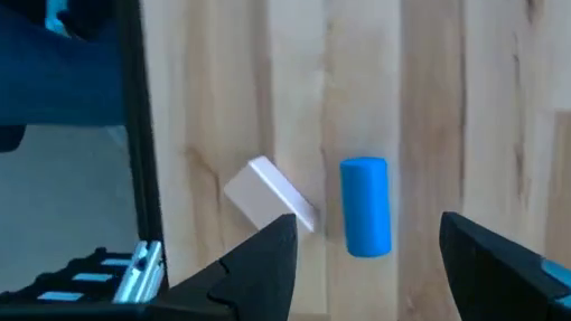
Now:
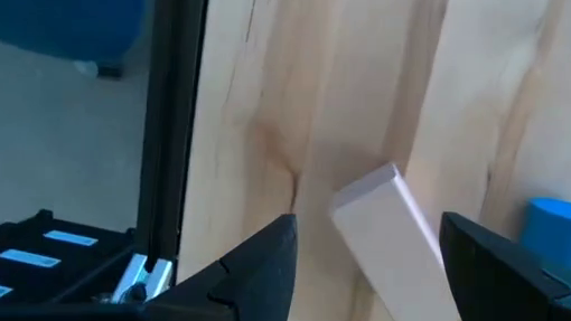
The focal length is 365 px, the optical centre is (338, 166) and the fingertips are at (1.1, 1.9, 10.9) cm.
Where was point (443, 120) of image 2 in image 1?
[288, 124]
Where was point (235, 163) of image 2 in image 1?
[183, 178]
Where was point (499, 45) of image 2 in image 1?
[306, 75]
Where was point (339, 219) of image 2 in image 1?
[232, 193]
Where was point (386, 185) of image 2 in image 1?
[247, 167]
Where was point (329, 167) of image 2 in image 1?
[232, 167]
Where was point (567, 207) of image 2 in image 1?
[358, 160]
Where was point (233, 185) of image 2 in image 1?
[184, 194]
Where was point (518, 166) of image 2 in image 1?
[337, 143]
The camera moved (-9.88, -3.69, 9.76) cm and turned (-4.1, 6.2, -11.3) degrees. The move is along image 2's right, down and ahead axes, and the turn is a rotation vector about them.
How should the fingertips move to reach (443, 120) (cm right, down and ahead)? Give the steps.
Match in image 1: (288, 124)
Lens distortion: small
Without the rotation = (288, 124) rotated by (4.1, -6.2, 11.3) degrees = (259, 83)
Parallax in x = 259 - 443 = -184 px
Pixels from centre = 259 - 338 = -79 px
Depth = (focal length · move right - pixels from centre · move ahead) / parallax = (365 · (-9.88) - (-79) · 9.76) / (-184) = (-3606.2 - (-771.04)) / (-184) = -2835.16 / (-184) = 15.4 cm
Right of the camera = (x - centre x) · depth / focal length = (443 - 338) · 15.4 / 365 = 4.4 cm
Down from the camera = (y - centre y) · depth / focal length = (120 - 166) · 15.4 / 365 = -1.9 cm
From the fingertips = (right, down, depth) - fingertips = (4.4, -1.9, 15.4) - (1.1, 1.9, 10.9) = (3.3, -3.8, 4.5) cm
Between the fingers? no
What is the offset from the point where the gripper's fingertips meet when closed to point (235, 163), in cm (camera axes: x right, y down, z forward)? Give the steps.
Match in image 1: (183, 178)
Lens distortion: small
Without the rotation = (183, 178) rotated by (4.1, -6.2, 11.3) degrees = (137, 116)
Parallax in x = 137 - 235 = -98 px
Pixels from centre = 137 - 338 = -201 px
Depth = (focal length · move right - pixels from centre · move ahead) / parallax = (365 · (-9.88) - (-201) · 9.76) / (-98) = (-3606.2 - (-1961.76)) / (-98) = -1644.44 / (-98) = 16.8 cm
Right of the camera = (x - centre x) · depth / focal length = (235 - 338) · 16.8 / 365 = -4.7 cm
Down from the camera = (y - centre y) · depth / focal length = (163 - 166) · 16.8 / 365 = -0.1 cm
From the fingertips = (right, down, depth) - fingertips = (-4.7, -0.1, 16.8) - (1.1, 1.9, 10.9) = (-5.8, -2.0, 5.9) cm
Between the fingers? no
